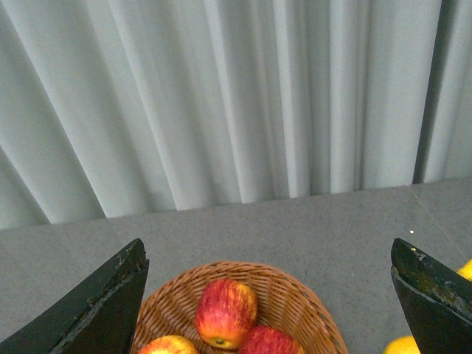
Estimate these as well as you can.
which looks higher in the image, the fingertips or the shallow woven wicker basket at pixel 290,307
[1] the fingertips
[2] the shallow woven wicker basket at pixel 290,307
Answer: [1]
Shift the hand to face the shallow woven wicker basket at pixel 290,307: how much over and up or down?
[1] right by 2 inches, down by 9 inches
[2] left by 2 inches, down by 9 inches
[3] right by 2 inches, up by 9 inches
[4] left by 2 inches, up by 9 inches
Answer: [1]
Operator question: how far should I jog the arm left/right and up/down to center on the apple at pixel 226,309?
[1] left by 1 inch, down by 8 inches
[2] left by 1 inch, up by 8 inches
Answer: [1]
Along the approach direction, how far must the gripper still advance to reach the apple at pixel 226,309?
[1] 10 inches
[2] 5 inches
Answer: [2]
